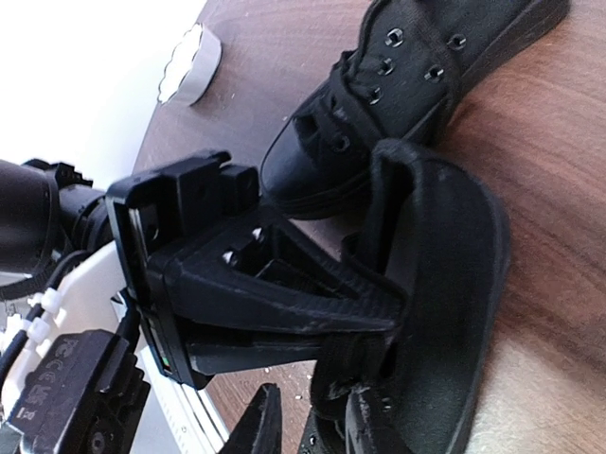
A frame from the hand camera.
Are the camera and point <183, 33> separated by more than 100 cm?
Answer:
No.
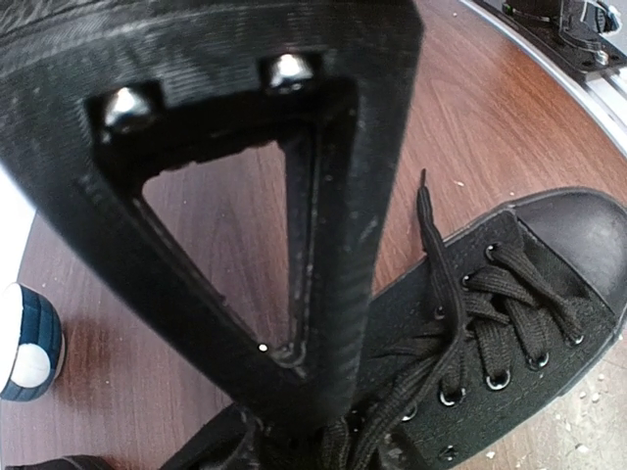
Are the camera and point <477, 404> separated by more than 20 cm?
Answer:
No.
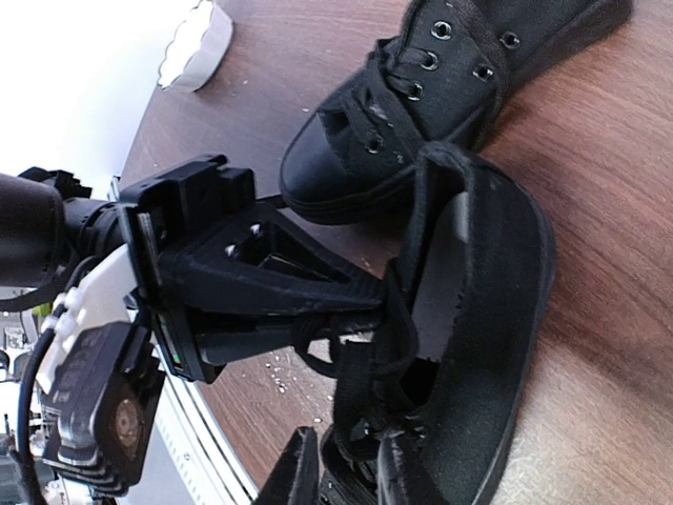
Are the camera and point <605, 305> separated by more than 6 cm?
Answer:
Yes.
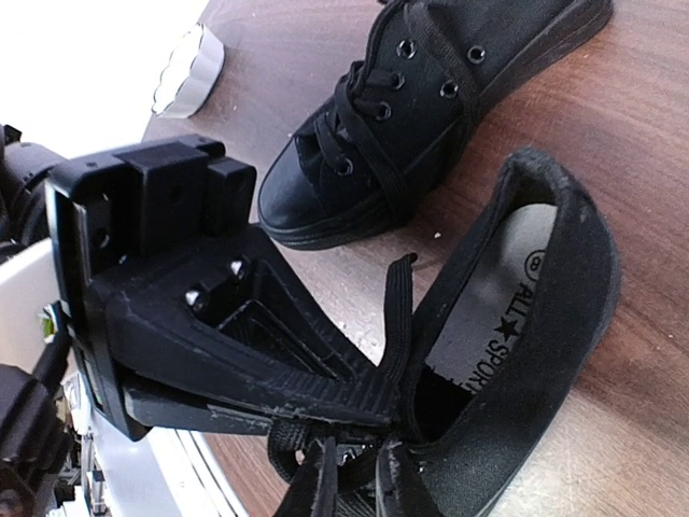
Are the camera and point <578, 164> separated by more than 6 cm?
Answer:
Yes.
